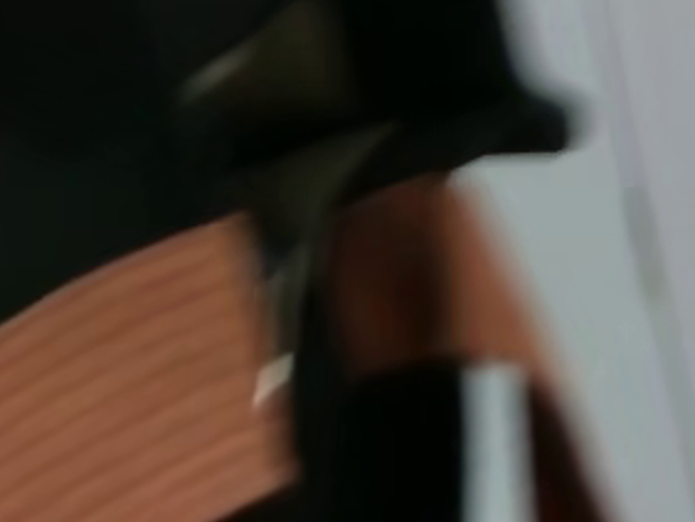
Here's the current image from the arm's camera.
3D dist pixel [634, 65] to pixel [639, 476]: 16.9 cm
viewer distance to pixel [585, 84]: 58.5 cm
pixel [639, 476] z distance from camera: 61.4 cm
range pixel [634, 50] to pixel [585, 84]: 2.6 cm
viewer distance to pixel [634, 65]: 56.9 cm
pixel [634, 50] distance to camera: 56.7 cm
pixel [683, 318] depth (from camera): 57.4 cm
